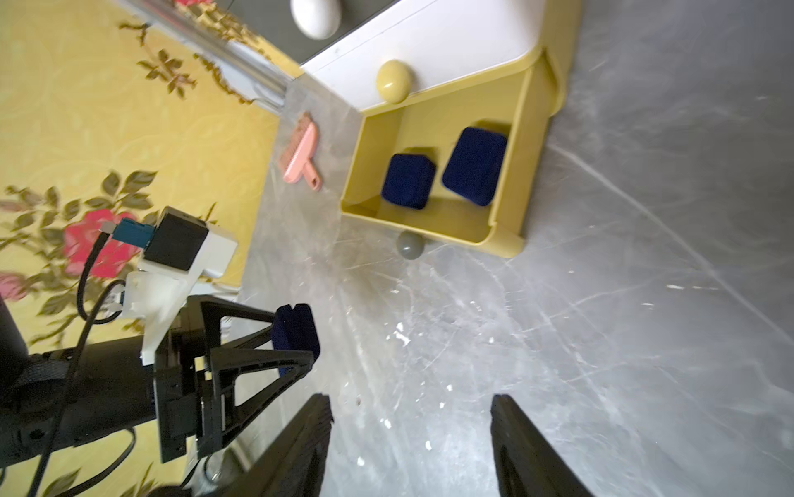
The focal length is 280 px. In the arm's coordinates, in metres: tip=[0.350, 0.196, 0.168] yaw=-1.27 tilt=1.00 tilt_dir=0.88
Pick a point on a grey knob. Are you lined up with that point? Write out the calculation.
Grey knob: at (409, 240)
Spot straight below the gripper: (544, 377)
Gap right in the picture ≈ -0.096 m
Gap up in the picture ≈ 0.112 m
Picture right, in the arm's axes = (cos(yaw), sin(yaw)) = (cos(-1.27), sin(-1.27)) = (0.296, -0.955)
Picture up, in the arm's axes = (-sin(yaw), cos(yaw)) = (0.955, 0.296)
Move = gap right * picture right + gap up * picture up = -0.096 * (0.296, -0.955) + 0.112 * (0.955, 0.296) = (0.079, 0.125) m
Goal = tip + move = (0.350, 0.196) + (0.079, 0.125) = (0.429, 0.321) m
Distance to move = sqrt(0.079^2 + 0.125^2) = 0.148 m
Lined up (within 0.02 m)? 0.148 >= 0.02, so no
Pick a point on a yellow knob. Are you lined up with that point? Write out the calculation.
Yellow knob: at (395, 80)
Spot straight below the gripper: (544, 377)
Gap right in the picture ≈ -0.047 m
Gap up in the picture ≈ 0.205 m
Picture right, in the arm's axes = (cos(yaw), sin(yaw)) = (cos(-1.27), sin(-1.27)) = (0.296, -0.955)
Picture up, in the arm's axes = (-sin(yaw), cos(yaw)) = (0.955, 0.296)
Move = gap right * picture right + gap up * picture up = -0.047 * (0.296, -0.955) + 0.205 * (0.955, 0.296) = (0.182, 0.106) m
Goal = tip + move = (0.350, 0.196) + (0.182, 0.106) = (0.532, 0.302) m
Distance to move = sqrt(0.182^2 + 0.106^2) = 0.211 m
Lined up (within 0.02 m)? 0.211 >= 0.02, so no
